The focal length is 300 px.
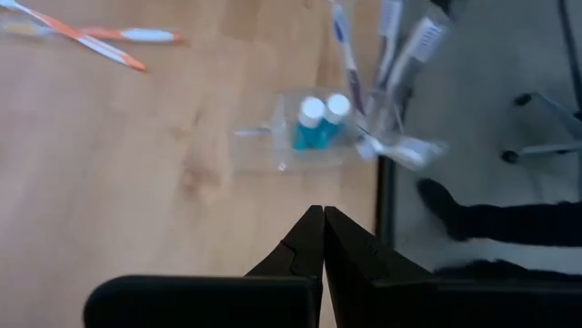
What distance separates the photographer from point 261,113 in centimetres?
37.0

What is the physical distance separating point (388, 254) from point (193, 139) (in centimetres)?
31.1

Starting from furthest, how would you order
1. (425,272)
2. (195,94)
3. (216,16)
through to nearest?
(216,16) → (195,94) → (425,272)

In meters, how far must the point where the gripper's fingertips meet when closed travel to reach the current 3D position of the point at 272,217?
0.233

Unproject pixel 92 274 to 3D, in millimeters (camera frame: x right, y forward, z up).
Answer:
(-196, 283, -104)

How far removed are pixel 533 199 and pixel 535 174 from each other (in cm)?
14.4

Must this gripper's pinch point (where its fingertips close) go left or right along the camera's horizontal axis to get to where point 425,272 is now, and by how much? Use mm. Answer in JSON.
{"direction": "right", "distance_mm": 17}

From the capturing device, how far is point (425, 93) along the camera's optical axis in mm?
1510

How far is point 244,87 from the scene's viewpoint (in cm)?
37.5

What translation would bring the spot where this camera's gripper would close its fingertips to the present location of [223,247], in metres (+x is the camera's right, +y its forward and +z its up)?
(-0.086, 0.206, -0.067)

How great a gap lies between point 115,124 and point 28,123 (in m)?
0.084

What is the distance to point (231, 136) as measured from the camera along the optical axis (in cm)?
35.3

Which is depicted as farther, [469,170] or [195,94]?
[469,170]

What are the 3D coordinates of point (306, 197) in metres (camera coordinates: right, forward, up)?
(0.015, 0.352, -0.036)

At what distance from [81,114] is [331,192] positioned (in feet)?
0.977

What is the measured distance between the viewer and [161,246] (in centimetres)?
30.3

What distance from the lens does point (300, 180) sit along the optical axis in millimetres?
356

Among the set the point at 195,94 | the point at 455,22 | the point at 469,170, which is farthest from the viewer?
the point at 455,22

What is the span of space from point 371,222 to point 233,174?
17.7cm

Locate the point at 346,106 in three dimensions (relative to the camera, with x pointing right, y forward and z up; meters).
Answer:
(0.051, 0.285, 0.059)

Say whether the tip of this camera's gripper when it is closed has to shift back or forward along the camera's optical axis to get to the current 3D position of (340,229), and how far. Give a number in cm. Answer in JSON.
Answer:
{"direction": "back", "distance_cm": 2.5}

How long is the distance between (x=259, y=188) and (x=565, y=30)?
2562 millimetres

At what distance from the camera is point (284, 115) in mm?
376

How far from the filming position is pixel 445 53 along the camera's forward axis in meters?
1.625

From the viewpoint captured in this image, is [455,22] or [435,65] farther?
[455,22]

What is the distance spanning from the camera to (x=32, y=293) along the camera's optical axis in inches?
10.56

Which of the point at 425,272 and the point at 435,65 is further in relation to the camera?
the point at 435,65
